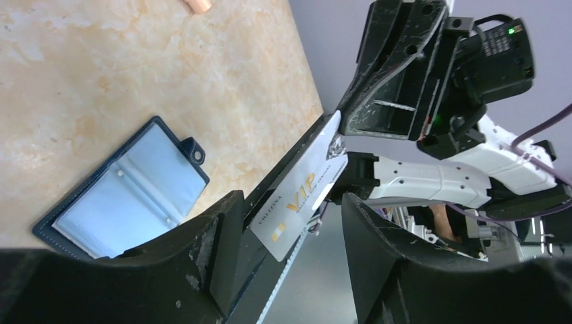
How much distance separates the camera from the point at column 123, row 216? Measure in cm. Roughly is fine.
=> Estimated at 27 cm.
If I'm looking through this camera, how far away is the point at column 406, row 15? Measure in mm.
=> About 213 mm from the camera.
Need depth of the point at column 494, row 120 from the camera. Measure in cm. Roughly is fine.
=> I'd estimate 66 cm.
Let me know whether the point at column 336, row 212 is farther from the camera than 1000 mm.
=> Nope
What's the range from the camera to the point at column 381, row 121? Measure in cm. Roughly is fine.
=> Roughly 22 cm from the viewpoint.
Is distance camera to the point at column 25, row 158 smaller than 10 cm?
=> Nope
